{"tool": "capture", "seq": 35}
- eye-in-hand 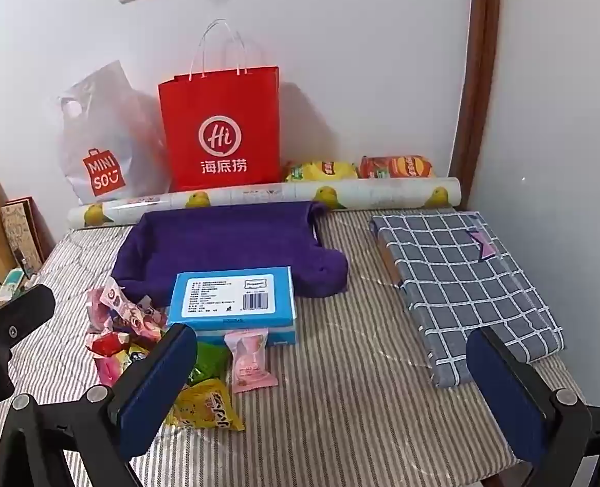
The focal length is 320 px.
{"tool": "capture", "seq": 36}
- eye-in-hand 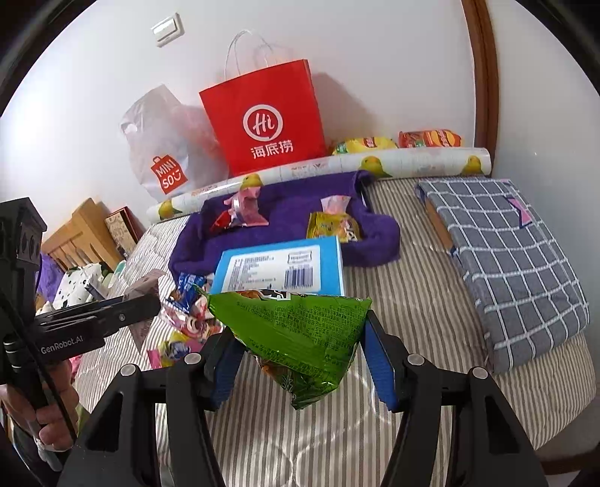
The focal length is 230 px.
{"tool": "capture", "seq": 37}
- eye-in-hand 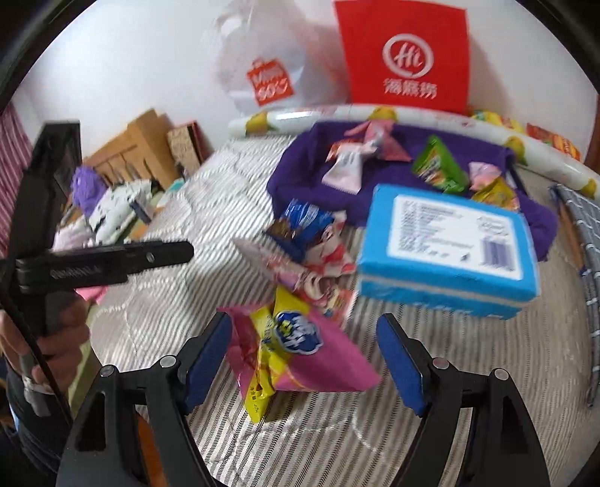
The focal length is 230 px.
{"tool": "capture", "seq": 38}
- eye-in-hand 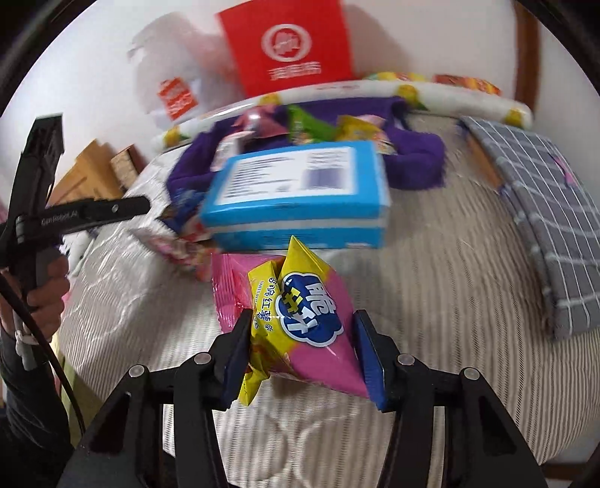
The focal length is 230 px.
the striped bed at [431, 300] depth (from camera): 15.7 cm
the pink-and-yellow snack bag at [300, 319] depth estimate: 9.7 cm
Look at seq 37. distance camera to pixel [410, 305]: 18.4 cm
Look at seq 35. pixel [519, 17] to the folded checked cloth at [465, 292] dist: 59.9 cm
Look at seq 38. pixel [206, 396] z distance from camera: 6.1 cm
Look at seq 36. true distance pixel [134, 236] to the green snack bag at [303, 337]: 98.3 cm
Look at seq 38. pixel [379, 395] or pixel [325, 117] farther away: Pixel [325, 117]
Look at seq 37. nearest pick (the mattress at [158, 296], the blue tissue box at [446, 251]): The blue tissue box
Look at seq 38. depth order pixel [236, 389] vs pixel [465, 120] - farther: Pixel [465, 120]
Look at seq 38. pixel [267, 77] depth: 35.7 cm
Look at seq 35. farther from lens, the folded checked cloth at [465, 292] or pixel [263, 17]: Pixel [263, 17]
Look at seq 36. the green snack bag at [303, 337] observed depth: 9.5 cm
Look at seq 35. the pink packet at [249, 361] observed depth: 33.7 cm
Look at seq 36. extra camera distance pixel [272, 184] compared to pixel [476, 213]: 16.7 cm
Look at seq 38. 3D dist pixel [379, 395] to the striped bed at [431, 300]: 11.5 cm
